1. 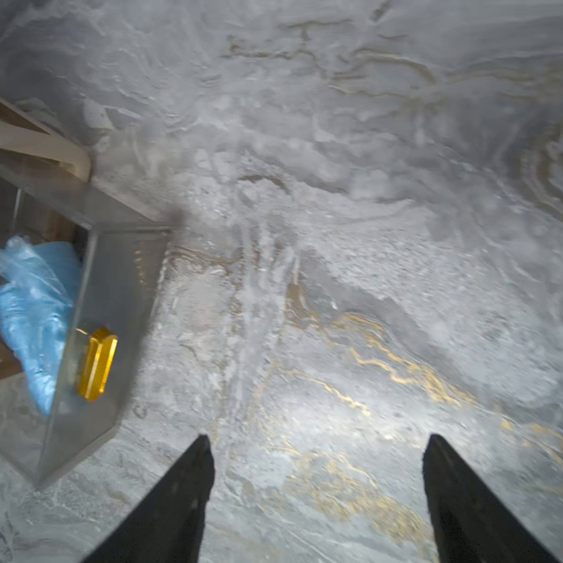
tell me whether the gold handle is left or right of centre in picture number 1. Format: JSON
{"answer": "left"}

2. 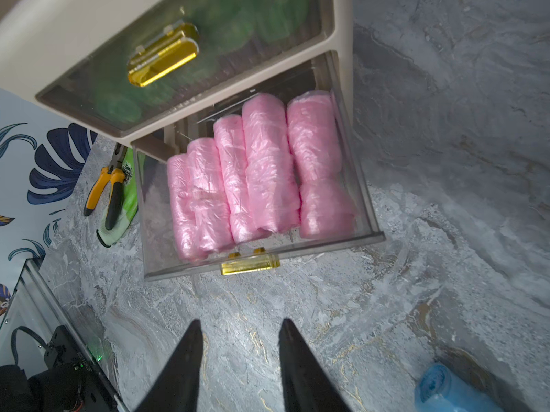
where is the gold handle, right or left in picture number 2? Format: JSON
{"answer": "left"}

